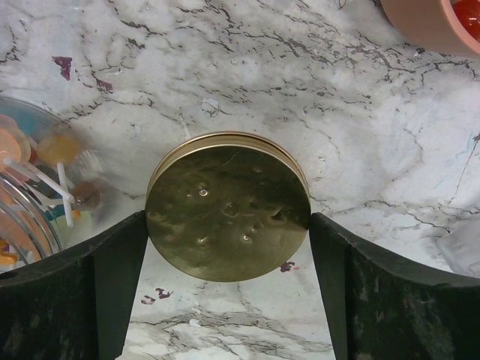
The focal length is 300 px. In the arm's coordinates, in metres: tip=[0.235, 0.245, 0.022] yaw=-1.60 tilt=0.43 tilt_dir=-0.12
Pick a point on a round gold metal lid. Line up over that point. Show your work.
Round gold metal lid: at (227, 208)
Going straight down, the gripper lands at: (230, 220)
Gap right in the picture ≈ -0.001 m
Gap up in the picture ≈ 0.011 m
Picture right, in the arm's axes = (cos(yaw), sin(yaw)) = (cos(-1.60), sin(-1.60)) = (-0.029, -1.000)
Picture up, in the arm's axes = (-sin(yaw), cos(yaw)) = (1.000, -0.029)
Move = gap right * picture right + gap up * picture up = -0.001 * (-0.029, -1.000) + 0.011 * (1.000, -0.029) = (0.011, 0.001) m
Target = tip + move = (0.235, 0.245) + (0.011, 0.001) = (0.246, 0.246) m
Distance to move = sqrt(0.011^2 + 0.001^2) = 0.011 m
Lined up before the move (within 0.02 m)? 0.011 < 0.02, so yes
